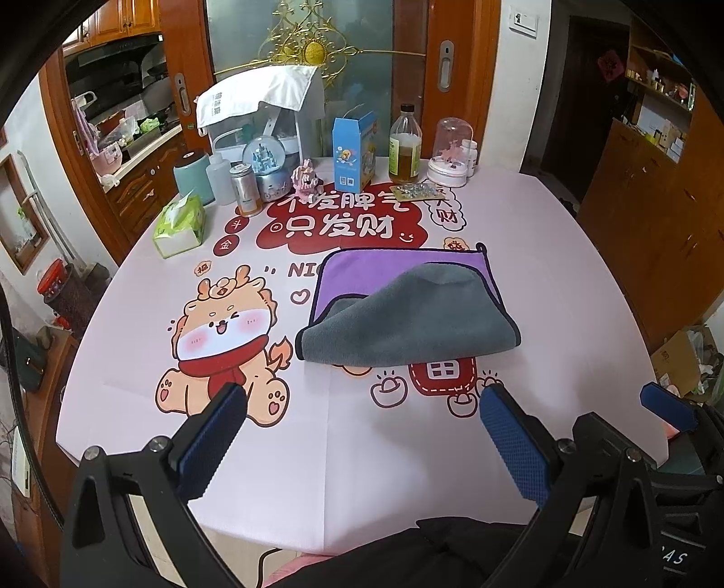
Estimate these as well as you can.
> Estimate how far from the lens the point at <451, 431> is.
291 millimetres
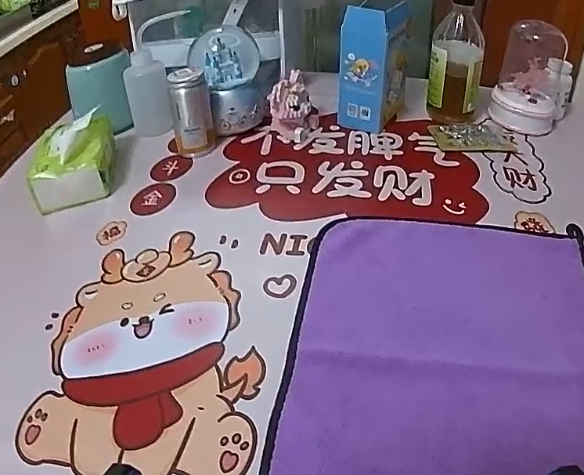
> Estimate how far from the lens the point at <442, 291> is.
419 millimetres
